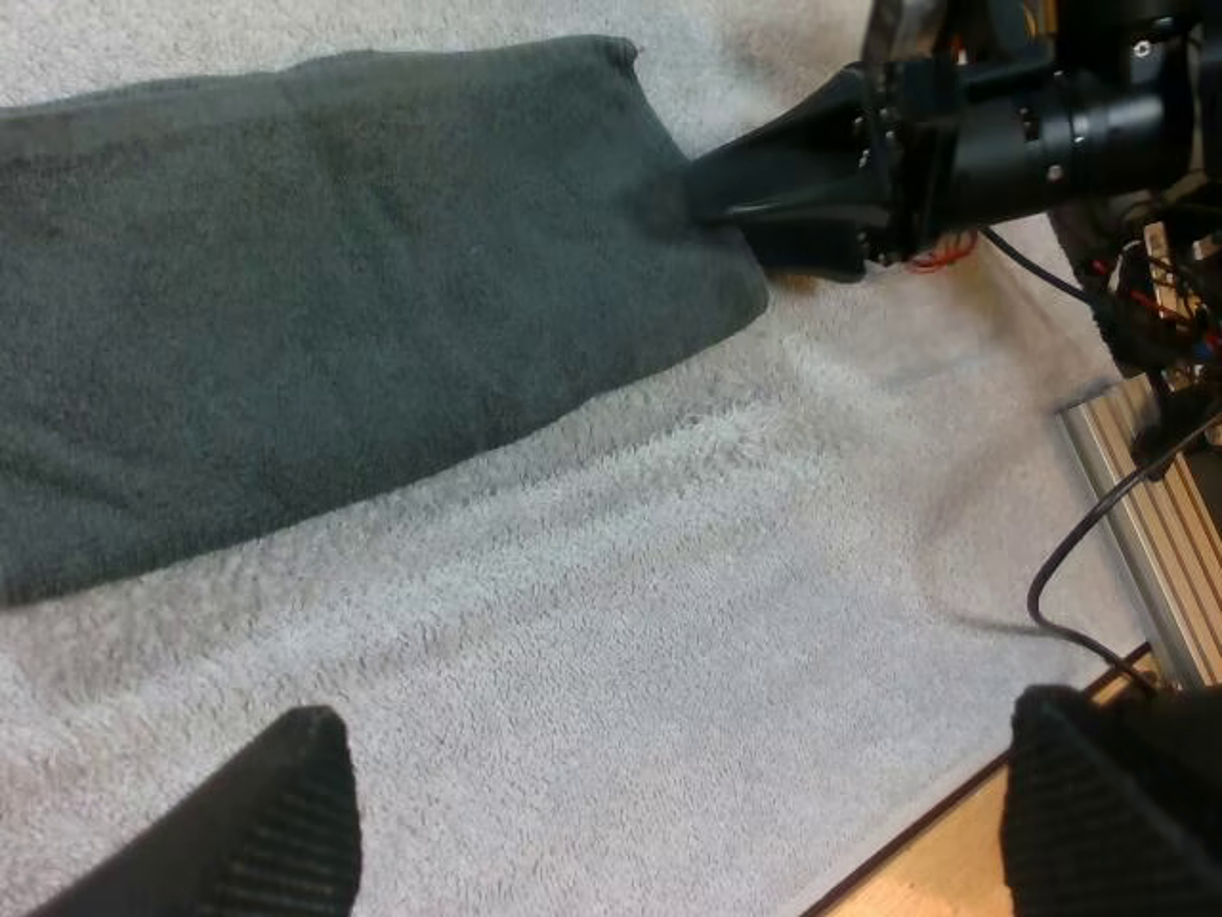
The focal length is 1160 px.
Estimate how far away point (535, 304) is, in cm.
42.5
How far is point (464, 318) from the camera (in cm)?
40.5
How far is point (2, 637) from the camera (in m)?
0.293
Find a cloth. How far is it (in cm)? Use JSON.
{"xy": [298, 287], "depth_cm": 37.1}
